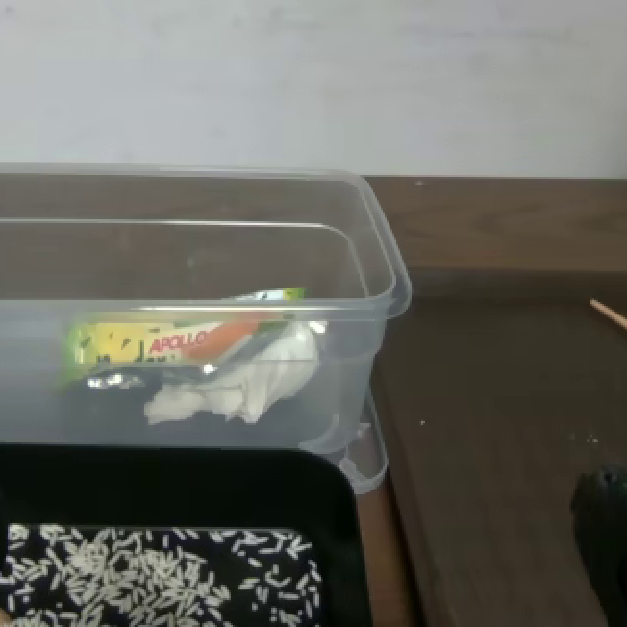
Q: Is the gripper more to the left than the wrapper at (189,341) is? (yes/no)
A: No.
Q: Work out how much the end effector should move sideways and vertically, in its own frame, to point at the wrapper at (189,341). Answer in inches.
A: Left by 1.6 in; down by 2.5 in.
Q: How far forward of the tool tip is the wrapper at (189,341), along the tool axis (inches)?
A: 5.8 in.
